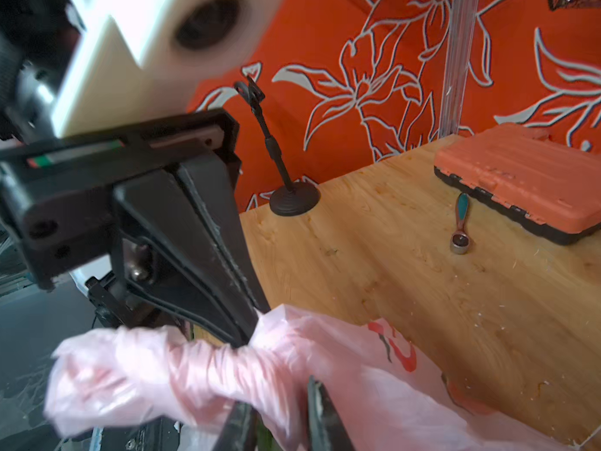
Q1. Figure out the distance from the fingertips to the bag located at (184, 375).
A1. ~3.6 centimeters.

